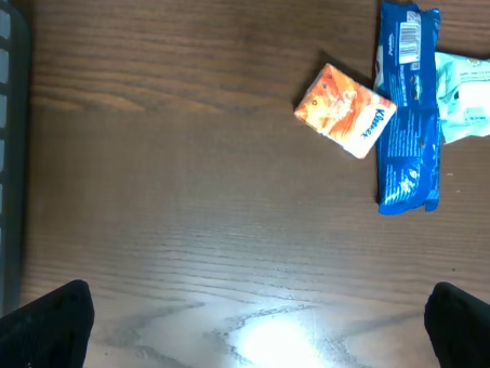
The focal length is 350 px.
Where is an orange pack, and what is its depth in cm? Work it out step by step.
Location: (342, 109)
Opposite edges: (310, 88), (380, 133)
Size in the image = √((380 - 310)² + (133 - 88)²) = 83 px
Physical size ≈ 7.2 cm
Depth = focal length × physical size / size in the image = 350 × 7.2 / 83 = 30.4 cm
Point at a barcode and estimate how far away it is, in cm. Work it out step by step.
Location: (409, 30)
Opposite edges: (408, 63), (410, 23)
Size in the image = √((410 - 408)² + (63 - 23)²) = 40 px
Physical size ≈ 3.5 cm
Depth = focal length × physical size / size in the image = 350 × 3.5 / 40 = 30.6 cm
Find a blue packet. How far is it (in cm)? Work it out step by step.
Location: (409, 144)
Opposite edges: (407, 4), (407, 209)
Size in the image = 209 - 4 = 205 px
Physical size ≈ 18.0 cm
Depth = focal length × physical size / size in the image = 350 × 18.0 / 205 = 30.7 cm
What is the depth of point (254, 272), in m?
0.333
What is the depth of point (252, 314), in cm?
33.4
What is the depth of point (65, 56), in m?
0.330
